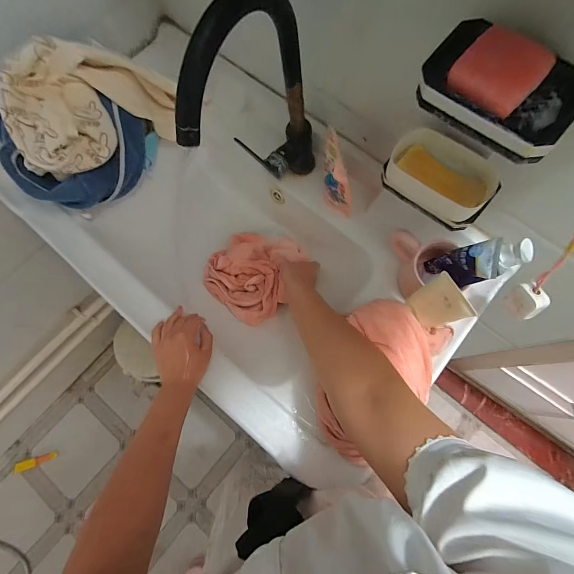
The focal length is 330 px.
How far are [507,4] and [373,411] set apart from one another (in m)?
0.486

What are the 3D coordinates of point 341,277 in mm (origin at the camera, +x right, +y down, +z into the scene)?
(96, -17, 575)

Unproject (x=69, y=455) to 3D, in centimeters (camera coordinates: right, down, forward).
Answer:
(-75.8, 58.6, 113.3)

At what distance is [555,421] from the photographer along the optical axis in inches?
41.21

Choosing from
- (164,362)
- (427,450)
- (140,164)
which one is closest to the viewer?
(427,450)

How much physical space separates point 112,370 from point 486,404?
1.341 meters

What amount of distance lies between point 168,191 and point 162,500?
521 mm

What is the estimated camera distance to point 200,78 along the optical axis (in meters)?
0.286

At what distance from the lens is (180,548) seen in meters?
1.033

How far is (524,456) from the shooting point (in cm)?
109.9

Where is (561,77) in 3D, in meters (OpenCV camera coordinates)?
(0.242, -0.184, 0.286)

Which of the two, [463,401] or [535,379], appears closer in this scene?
[535,379]

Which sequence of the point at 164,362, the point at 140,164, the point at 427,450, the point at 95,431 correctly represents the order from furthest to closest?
the point at 95,431, the point at 140,164, the point at 164,362, the point at 427,450

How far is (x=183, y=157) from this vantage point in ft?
2.076

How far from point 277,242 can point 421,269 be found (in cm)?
26.3

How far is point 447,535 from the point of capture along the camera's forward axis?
0.185m

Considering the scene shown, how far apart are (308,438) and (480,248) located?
0.342 m

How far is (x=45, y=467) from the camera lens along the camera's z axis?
1.119 meters

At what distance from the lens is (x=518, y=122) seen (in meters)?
0.282

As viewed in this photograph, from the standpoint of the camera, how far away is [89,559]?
0.290 m

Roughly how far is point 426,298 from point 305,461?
0.276 metres

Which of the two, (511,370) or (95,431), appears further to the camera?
(95,431)

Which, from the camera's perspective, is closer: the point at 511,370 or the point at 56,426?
the point at 511,370
